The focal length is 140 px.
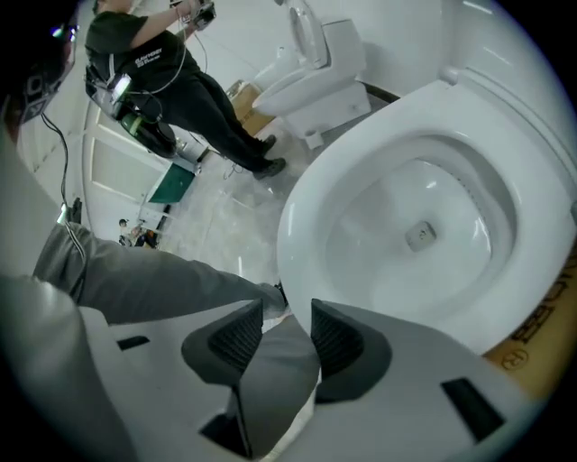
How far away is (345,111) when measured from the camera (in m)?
0.664

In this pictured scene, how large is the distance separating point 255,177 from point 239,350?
1067 millimetres

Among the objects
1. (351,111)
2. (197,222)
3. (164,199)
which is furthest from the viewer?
(164,199)

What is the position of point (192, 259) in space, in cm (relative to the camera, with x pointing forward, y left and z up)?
(123.9, 100.2, -28.3)

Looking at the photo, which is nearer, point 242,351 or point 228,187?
point 242,351

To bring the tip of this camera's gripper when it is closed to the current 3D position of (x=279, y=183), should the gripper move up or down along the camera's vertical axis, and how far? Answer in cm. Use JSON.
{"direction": "up", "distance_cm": 37.4}

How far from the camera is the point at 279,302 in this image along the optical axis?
0.508 m

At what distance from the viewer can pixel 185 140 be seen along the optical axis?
1885mm

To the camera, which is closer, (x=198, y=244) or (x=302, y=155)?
(x=302, y=155)

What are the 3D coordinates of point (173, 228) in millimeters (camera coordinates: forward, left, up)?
(1992, 2033, 64)

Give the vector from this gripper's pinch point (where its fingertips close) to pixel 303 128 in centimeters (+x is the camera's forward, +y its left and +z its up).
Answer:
(67.1, -10.7, 74.6)

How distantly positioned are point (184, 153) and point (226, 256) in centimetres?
255.4

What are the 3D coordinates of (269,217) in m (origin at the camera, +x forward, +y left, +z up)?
(0.822, 0.118, 0.094)

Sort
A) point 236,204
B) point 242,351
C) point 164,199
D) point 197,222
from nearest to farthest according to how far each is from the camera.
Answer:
point 242,351 → point 236,204 → point 197,222 → point 164,199

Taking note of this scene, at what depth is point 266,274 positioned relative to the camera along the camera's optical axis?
71.9 cm

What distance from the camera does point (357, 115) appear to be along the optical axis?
0.680 m

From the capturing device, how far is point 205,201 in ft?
4.791

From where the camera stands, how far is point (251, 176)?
1.060 meters

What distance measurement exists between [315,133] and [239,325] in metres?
0.943

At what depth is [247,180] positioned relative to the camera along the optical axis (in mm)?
1080

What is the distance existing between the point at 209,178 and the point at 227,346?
204.7 cm

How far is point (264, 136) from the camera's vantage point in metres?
1.180

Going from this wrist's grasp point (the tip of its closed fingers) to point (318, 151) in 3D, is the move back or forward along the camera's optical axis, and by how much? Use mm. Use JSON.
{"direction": "forward", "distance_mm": 674}

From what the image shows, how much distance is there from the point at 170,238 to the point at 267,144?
2255 millimetres

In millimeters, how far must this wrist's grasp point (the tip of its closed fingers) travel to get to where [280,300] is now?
472

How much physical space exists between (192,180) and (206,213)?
1.417 meters

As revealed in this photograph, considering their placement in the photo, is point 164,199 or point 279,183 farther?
point 164,199
